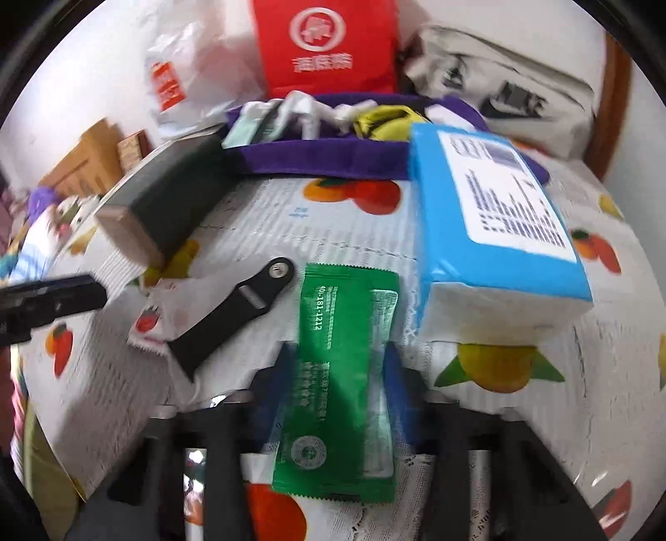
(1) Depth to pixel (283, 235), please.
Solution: Close to 0.184 m.
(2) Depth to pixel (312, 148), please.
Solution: Close to 0.200 m.
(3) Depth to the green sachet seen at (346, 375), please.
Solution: Close to 0.110 m.
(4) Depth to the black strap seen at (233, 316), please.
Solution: Close to 0.138 m.
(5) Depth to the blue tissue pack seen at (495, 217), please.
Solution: Close to 0.098 m.
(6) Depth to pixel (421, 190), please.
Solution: Close to 0.124 m.
